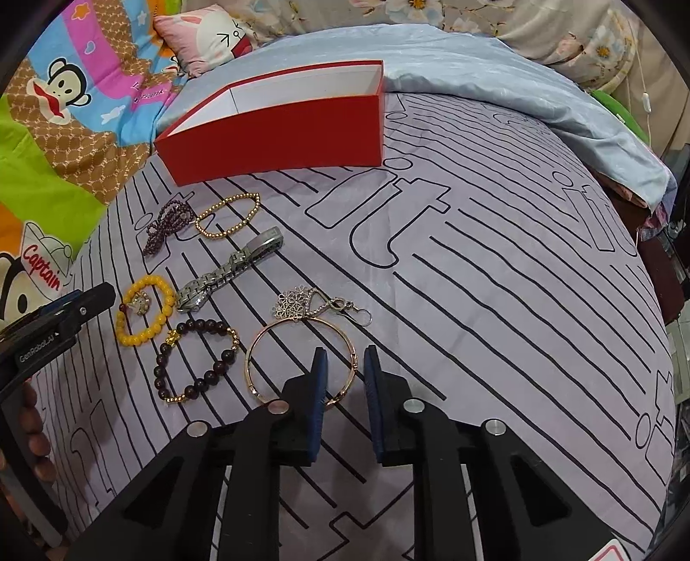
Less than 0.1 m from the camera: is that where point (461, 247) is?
no
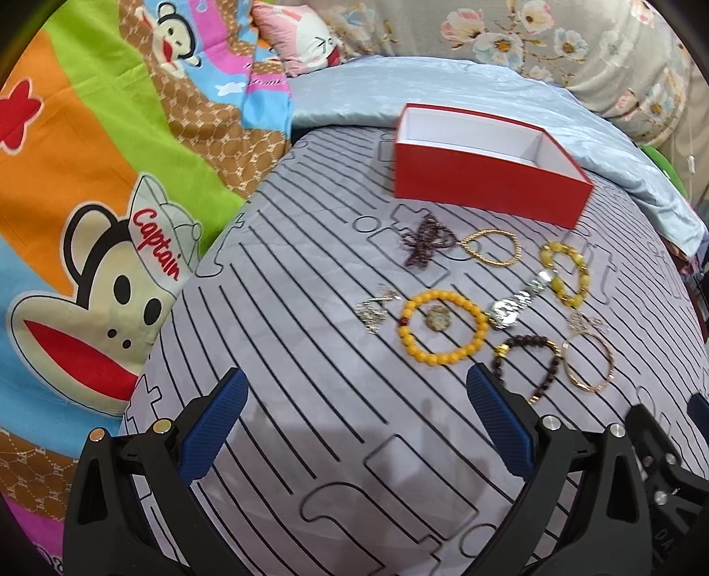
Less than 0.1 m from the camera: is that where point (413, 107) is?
no
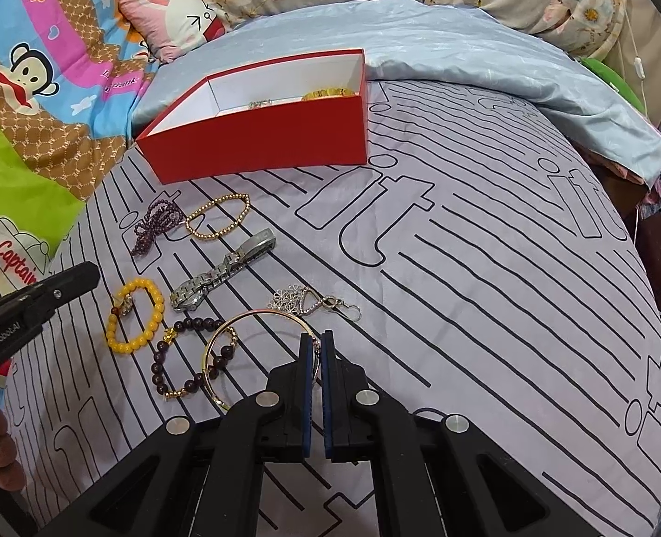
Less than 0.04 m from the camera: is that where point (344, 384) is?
no
